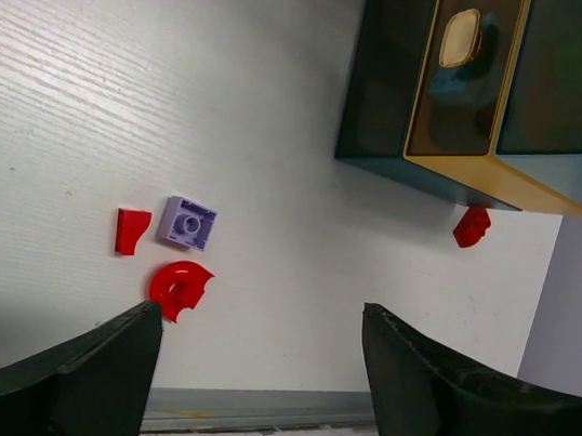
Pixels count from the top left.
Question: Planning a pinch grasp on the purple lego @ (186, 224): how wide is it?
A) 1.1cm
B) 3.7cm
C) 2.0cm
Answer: B

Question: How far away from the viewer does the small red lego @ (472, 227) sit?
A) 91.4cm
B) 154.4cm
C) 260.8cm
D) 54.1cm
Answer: D

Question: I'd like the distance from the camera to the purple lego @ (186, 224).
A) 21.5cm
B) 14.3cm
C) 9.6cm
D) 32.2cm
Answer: D

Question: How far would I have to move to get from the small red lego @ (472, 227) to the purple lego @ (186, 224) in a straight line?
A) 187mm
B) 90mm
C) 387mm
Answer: C

